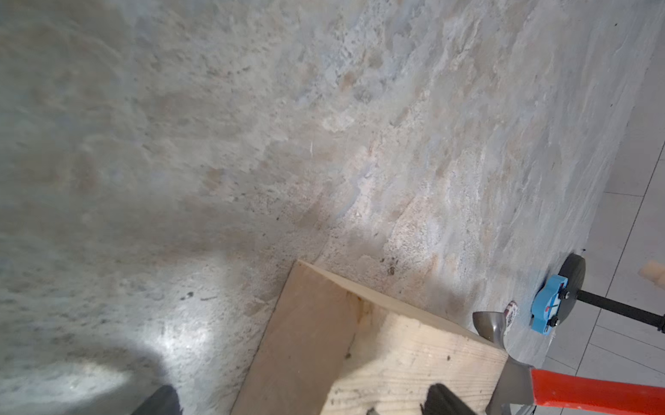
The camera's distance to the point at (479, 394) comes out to 19 cm.
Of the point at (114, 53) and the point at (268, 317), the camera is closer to the point at (114, 53).
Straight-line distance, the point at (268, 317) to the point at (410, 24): 13 cm.
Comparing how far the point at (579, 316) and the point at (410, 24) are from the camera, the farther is the point at (579, 316).
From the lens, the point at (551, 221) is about 37 cm away.
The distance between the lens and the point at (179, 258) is 8 cm.
